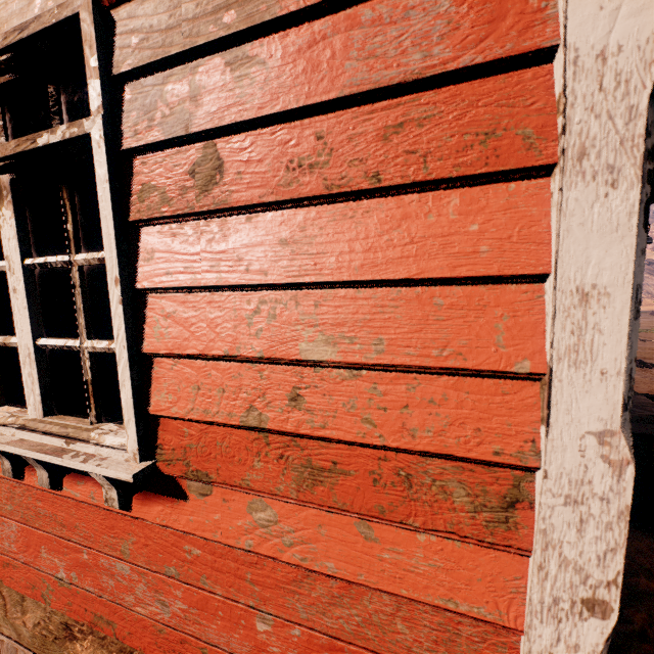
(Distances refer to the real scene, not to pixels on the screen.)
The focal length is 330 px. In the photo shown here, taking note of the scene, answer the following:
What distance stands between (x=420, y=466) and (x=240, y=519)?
0.63 metres

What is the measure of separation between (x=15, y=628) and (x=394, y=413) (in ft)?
6.68

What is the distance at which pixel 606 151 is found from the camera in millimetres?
606

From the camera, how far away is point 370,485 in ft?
2.90

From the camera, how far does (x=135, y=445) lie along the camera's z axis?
3.69 feet

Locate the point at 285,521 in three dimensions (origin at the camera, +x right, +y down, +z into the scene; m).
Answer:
(-0.13, 0.60, 1.00)

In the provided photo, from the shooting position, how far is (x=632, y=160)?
0.60 meters

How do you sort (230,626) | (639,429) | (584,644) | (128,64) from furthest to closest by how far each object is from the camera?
(639,429) → (230,626) → (128,64) → (584,644)

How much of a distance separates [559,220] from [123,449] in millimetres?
1453

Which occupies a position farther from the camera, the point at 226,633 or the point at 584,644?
the point at 226,633

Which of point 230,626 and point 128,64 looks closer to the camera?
point 128,64

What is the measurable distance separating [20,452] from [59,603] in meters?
0.81

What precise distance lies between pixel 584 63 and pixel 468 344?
0.56 metres

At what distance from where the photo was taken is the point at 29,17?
1093 millimetres

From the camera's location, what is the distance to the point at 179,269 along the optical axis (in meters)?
1.01

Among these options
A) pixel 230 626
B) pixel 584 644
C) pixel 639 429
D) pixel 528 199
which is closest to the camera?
pixel 528 199

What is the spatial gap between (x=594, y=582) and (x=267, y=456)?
826mm

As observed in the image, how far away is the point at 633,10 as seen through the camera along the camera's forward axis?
57 centimetres

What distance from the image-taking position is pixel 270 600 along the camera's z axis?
3.46 ft

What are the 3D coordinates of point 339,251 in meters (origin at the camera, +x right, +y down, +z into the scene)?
(0.03, -0.19, 0.83)

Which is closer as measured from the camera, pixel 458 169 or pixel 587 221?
pixel 587 221

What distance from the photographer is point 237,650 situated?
3.71ft

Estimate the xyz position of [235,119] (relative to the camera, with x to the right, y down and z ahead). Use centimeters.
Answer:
(-24, -56, 87)
